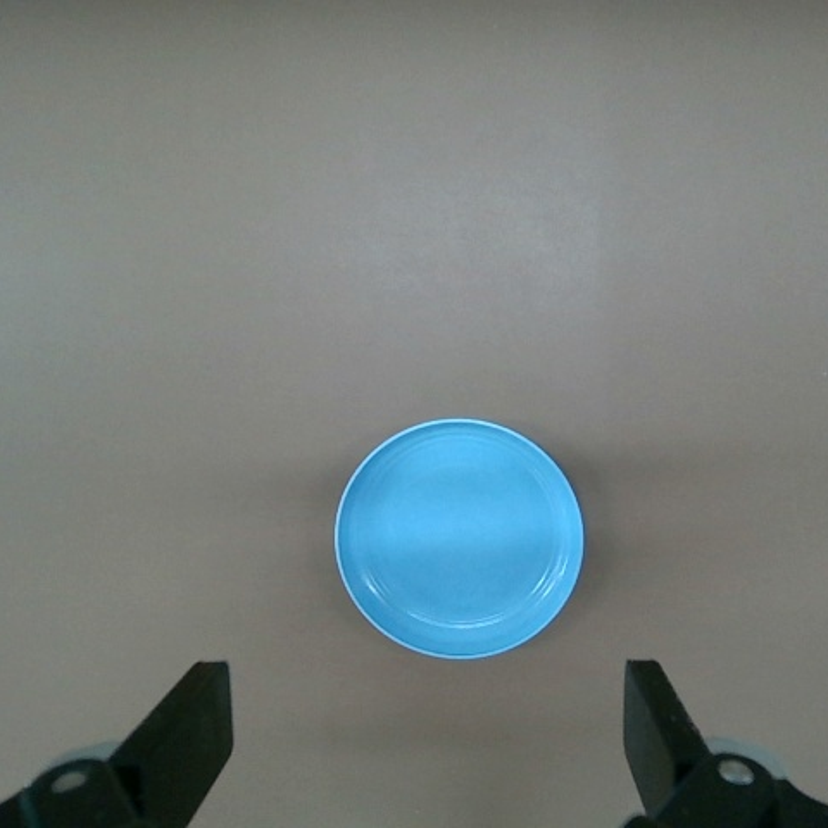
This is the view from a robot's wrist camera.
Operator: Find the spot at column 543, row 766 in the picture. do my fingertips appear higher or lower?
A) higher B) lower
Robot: A
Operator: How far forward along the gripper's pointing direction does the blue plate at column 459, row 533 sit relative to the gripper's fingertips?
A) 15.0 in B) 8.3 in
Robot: A
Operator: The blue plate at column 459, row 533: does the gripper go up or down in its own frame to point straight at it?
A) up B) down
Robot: B
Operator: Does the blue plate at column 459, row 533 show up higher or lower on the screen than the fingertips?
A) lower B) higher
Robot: B
